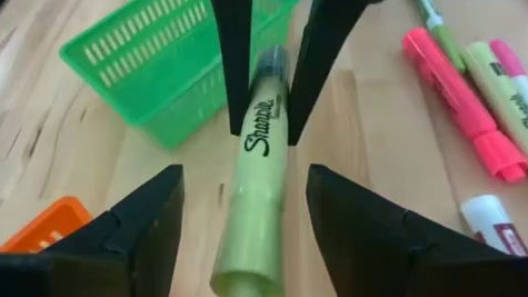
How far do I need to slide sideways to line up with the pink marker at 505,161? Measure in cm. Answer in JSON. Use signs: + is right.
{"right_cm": 15.1}
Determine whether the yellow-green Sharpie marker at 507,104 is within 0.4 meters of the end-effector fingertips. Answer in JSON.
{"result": true}
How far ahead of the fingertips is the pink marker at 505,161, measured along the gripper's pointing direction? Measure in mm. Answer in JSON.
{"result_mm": 82}
